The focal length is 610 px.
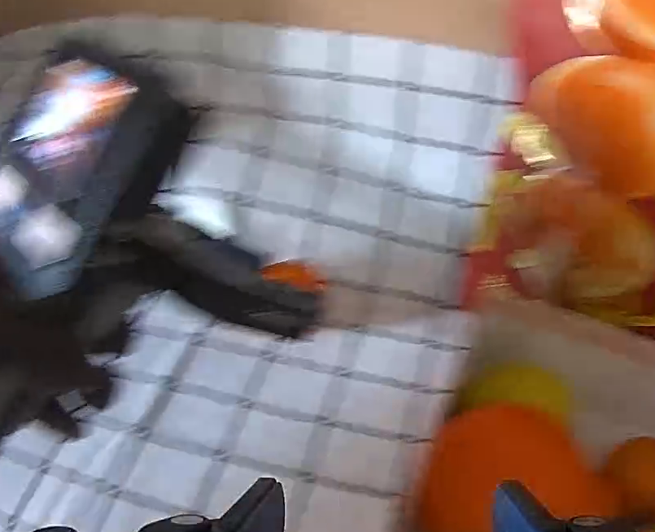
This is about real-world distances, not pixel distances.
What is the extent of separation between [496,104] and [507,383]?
7.40 inches

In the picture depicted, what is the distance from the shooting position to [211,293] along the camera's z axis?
24.9 centimetres

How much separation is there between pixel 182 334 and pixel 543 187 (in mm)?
237

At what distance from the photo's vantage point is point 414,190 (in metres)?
0.415

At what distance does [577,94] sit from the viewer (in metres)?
0.275

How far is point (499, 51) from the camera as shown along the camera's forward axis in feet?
1.168

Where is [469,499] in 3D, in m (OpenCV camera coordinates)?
(0.051, 0.084, 0.204)

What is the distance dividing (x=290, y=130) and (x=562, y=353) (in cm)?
23.8

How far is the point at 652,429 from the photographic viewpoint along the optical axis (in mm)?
302

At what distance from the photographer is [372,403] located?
34.2cm

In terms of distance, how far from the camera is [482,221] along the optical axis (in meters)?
0.363

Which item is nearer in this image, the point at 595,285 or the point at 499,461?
the point at 499,461

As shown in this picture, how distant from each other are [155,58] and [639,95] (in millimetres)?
333

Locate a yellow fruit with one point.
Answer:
(513, 390)

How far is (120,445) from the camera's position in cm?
31.2

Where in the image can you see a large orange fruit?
(493,476)

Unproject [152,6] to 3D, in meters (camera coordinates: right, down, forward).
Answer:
(-0.130, -0.192, 0.404)

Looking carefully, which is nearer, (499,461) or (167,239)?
(499,461)

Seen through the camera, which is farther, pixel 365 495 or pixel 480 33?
pixel 480 33
